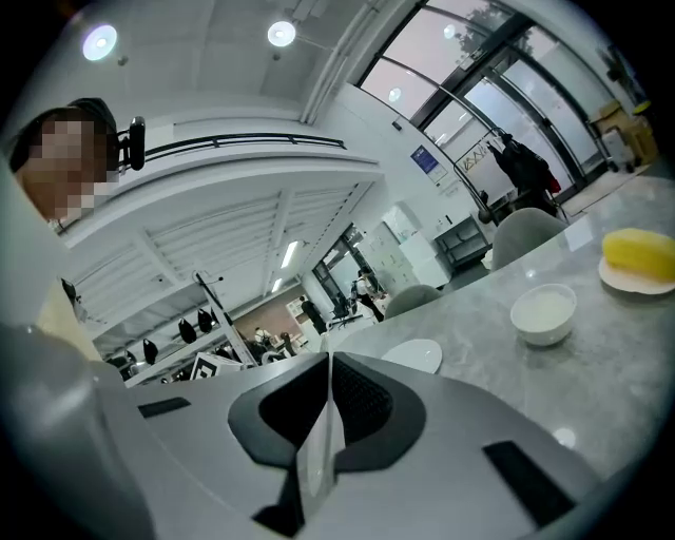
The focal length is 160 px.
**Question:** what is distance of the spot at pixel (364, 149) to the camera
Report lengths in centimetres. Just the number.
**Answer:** 283

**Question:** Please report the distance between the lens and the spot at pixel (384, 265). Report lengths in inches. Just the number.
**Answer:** 127

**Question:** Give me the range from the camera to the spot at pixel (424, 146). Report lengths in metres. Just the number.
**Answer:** 2.05

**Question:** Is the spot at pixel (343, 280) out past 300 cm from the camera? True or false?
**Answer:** True.

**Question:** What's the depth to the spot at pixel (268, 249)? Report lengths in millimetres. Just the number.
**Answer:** 3443

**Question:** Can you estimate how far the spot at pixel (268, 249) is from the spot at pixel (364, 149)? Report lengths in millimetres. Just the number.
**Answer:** 3042

